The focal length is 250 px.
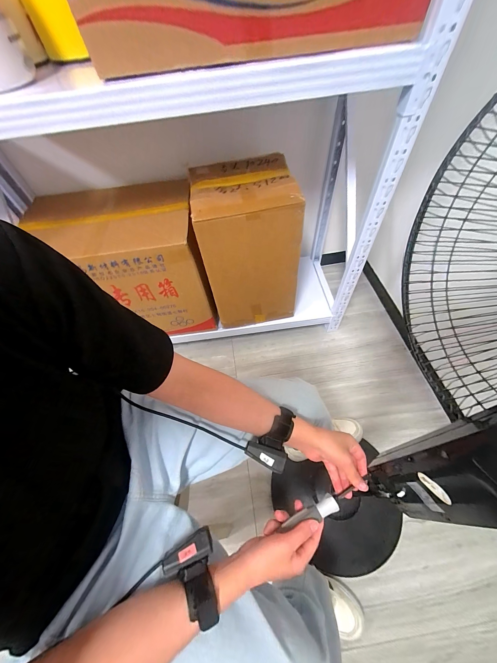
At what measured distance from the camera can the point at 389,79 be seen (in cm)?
45.7

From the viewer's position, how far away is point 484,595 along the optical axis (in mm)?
710

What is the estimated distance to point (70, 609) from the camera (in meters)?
0.31

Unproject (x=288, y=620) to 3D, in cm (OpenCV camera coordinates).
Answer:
(6.1, 43.7, 37.4)

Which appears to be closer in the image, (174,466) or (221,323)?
(174,466)

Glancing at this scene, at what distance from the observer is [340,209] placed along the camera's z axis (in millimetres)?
1188

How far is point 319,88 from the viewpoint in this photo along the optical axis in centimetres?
45.3

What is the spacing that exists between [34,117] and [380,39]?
2.183 ft

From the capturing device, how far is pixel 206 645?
1.042 feet

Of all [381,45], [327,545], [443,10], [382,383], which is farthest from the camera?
[382,383]

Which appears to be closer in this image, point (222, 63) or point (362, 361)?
point (222, 63)

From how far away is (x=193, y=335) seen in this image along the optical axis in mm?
1089

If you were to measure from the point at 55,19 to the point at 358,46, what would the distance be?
573 millimetres

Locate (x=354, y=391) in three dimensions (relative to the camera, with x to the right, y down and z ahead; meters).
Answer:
(0.449, 0.254, 1.048)

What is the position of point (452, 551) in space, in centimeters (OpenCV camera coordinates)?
(62.2, 67.1, 75.3)

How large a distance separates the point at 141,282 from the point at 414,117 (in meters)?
0.81

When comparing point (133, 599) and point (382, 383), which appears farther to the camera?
point (382, 383)

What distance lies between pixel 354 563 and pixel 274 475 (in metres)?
0.32

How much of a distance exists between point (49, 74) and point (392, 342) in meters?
1.45

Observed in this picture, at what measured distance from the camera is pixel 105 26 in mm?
462

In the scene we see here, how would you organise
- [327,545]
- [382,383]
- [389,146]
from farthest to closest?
1. [382,383]
2. [327,545]
3. [389,146]

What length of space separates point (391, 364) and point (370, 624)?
83.9 centimetres

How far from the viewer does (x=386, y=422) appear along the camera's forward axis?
978 mm
